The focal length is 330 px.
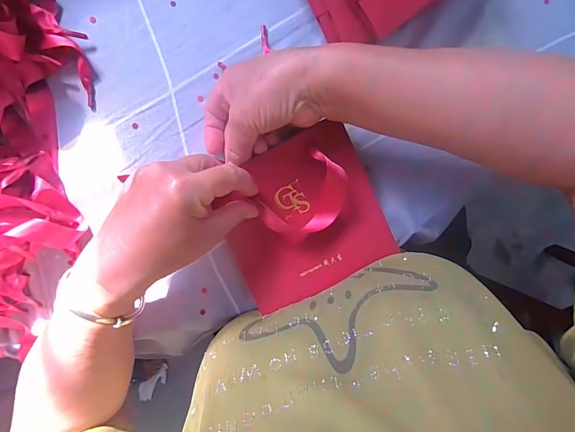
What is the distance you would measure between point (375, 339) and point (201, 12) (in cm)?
32.2

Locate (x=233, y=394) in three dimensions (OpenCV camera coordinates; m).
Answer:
(-0.039, 0.131, 0.247)

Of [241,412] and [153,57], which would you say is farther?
[153,57]

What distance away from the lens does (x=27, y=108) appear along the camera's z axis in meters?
0.304

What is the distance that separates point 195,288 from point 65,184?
15.3 centimetres

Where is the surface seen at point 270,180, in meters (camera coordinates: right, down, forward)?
(-0.014, -0.030, 0.291)

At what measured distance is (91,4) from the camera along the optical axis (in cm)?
31.5

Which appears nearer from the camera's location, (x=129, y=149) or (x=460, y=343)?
(x=460, y=343)

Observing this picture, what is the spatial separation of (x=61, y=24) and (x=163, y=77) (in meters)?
0.099

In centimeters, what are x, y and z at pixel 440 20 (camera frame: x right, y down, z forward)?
(14.9, -18.9, 32.1)

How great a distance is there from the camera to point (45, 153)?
0.309m

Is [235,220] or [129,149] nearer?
[235,220]

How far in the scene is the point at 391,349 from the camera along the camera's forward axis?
0.221 m

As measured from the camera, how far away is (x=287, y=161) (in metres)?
0.288

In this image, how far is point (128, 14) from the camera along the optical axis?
0.315 meters

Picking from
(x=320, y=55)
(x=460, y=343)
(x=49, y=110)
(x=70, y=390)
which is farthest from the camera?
(x=49, y=110)

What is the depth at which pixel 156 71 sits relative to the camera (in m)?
0.316

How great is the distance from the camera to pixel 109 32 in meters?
0.315

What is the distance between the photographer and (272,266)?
12.18 inches

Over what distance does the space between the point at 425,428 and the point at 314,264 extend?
0.157 m

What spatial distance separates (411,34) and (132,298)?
337 millimetres

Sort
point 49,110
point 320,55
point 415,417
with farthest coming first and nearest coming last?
point 49,110 → point 320,55 → point 415,417

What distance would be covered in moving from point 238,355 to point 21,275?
0.205 meters
